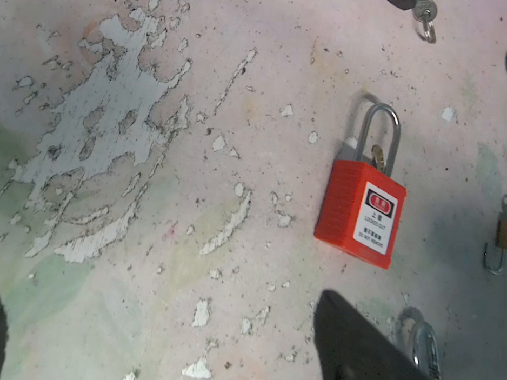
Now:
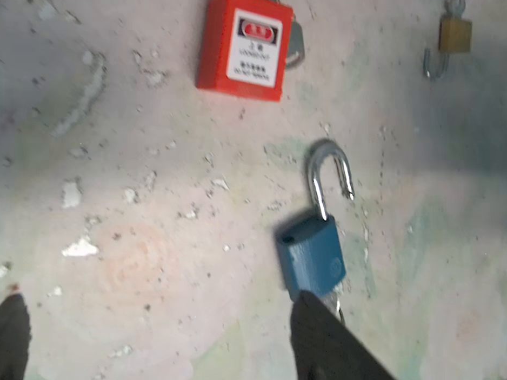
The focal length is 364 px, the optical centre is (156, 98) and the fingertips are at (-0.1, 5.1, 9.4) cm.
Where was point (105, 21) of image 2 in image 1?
[257, 162]
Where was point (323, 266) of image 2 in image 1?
out of view
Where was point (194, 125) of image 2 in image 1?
[306, 269]
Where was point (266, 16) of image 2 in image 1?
[387, 192]
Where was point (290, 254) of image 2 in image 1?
out of view
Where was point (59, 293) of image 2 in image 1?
out of view
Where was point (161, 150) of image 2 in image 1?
[277, 287]
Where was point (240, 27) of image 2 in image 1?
[367, 196]
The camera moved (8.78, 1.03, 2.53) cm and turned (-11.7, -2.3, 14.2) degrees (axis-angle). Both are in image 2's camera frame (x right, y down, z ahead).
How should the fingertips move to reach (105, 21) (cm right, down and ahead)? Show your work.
Same point in image 1: (257, 162)
Lens distortion: small
With the camera's turn undone = (257, 162) rotated by (11.7, 2.3, -14.2) degrees = (276, 60)
Parallax in x = 276 - 105 = 171 px
Pixels from centre = 276 - 156 = 120 px
Depth = (focal length * move right - pixels from centre * move ahead) / parallax = (364 * 8.78 - 120 * 2.53) / 171 = (3195.92 - 303.6) / 171 = 2892.32 / 171 = 16.9 cm
Right of the camera ~ -2.4 cm
Down from the camera ~ -3.3 cm
From the fingertips = (right, down, depth) - fingertips = (-2.4, -3.3, 16.9) - (-0.1, 5.1, 9.4) = (-2.3, -8.4, 7.5) cm
Between the fingers? no
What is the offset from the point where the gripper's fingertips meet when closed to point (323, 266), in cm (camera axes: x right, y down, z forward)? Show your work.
Same point in image 1: out of view, so can't triangulate
Depth by eye ~ 20.2 cm
Right of the camera ~ 9.3 cm
Down from the camera ~ 8.7 cm
From the fingertips = (right, down, depth) - fingertips = (9.3, 8.7, 20.2) - (-0.1, 5.1, 9.4) = (9.4, 3.6, 10.8) cm
Between the fingers? no
